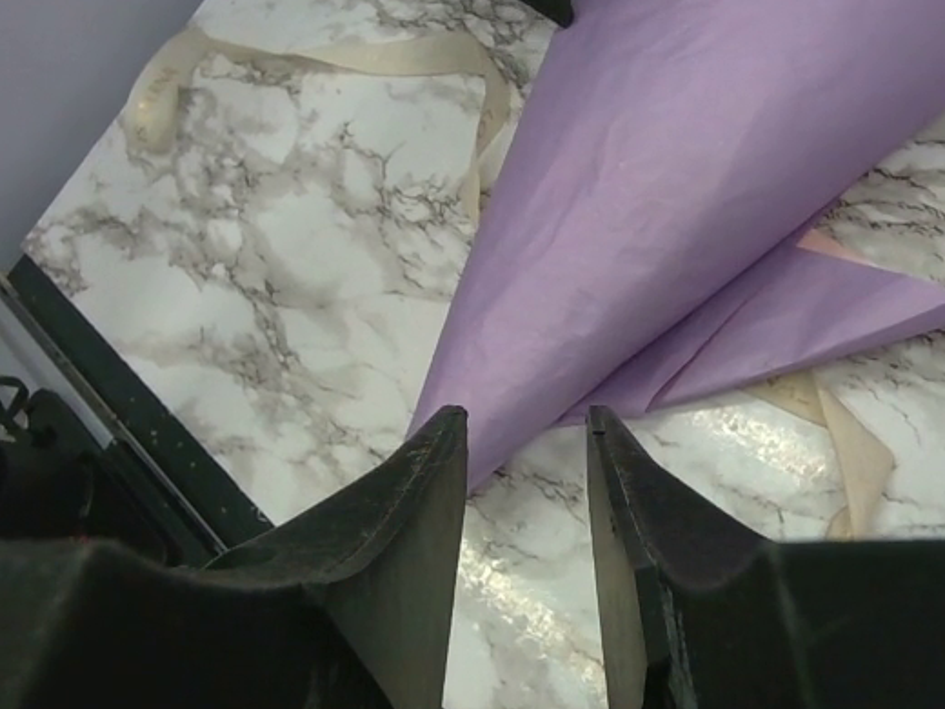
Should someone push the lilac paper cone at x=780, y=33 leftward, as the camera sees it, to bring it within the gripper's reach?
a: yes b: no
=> a
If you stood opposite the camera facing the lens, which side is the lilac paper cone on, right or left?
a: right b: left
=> b
